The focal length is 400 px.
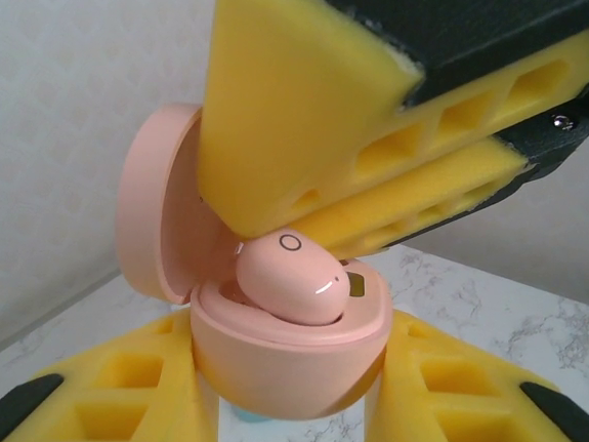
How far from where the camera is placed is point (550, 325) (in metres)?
0.53

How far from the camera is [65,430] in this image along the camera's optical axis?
0.171 feet

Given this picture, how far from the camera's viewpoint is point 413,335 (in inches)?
3.11

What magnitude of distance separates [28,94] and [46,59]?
0.144 feet

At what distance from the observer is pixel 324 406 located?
0.07m

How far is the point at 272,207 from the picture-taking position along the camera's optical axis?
0.200 ft

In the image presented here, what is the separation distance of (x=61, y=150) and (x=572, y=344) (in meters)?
0.67

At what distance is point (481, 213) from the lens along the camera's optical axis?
2.136 ft

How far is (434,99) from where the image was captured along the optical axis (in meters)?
0.05

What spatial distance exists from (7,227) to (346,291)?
50.8 centimetres

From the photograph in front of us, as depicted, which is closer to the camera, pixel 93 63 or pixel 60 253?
pixel 93 63

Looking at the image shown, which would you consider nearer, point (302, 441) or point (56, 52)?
point (302, 441)

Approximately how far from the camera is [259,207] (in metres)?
0.06

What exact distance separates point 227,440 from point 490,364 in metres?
0.38

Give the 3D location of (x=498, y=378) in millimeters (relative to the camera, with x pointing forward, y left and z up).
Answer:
(62, -31, -24)

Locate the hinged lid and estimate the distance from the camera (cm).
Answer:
(157, 213), 6.1 cm

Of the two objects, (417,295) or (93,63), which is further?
(417,295)

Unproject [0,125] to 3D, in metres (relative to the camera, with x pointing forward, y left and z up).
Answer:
(0.408, 0.310, 0.100)

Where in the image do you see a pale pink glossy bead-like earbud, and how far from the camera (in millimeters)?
(294, 281), 64 millimeters
